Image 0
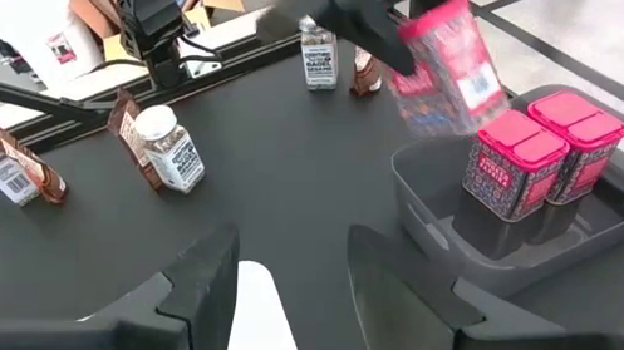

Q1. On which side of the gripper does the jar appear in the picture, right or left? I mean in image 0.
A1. left

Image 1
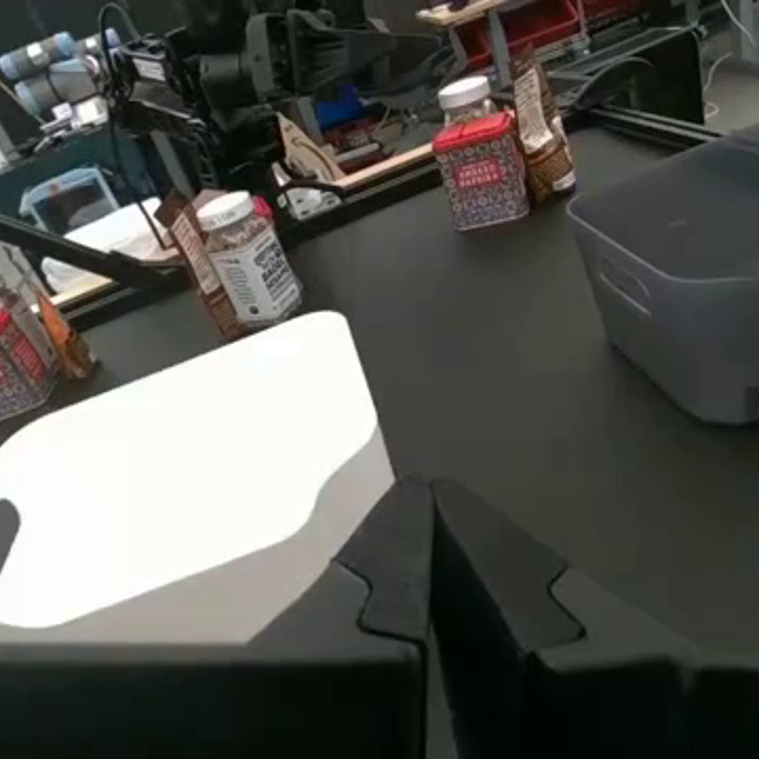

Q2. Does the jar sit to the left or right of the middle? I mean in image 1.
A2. left

